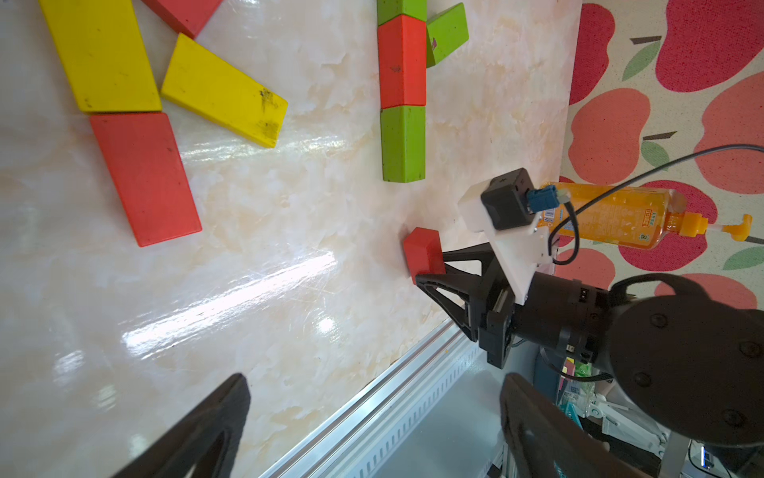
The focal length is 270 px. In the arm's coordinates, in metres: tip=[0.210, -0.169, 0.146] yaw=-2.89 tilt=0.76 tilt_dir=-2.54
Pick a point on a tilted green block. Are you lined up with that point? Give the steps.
Tilted green block: at (447, 33)
Going straight down, the gripper lands at: (253, 276)
Error right in the image ≈ 0.174 m
Error up in the image ≈ 0.180 m
Image right, in the arm's axes = (cos(yaw), sin(yaw)) = (cos(-2.89), sin(-2.89)) = (-0.969, -0.249)
Image up, in the arm's axes = (-sin(yaw), cos(yaw)) = (0.249, -0.969)
Move = error right · image right + error up · image up = 0.174 · (-0.969, -0.249) + 0.180 · (0.249, -0.969) = (-0.124, -0.218) m
New position = tip + move = (0.210, -0.169) + (-0.124, -0.218) = (0.086, -0.387) m
Length of the move = √((-0.124)² + (-0.218)²) = 0.251 m
Lined up (within 0.02 m)? 0.251 ≥ 0.02, so no
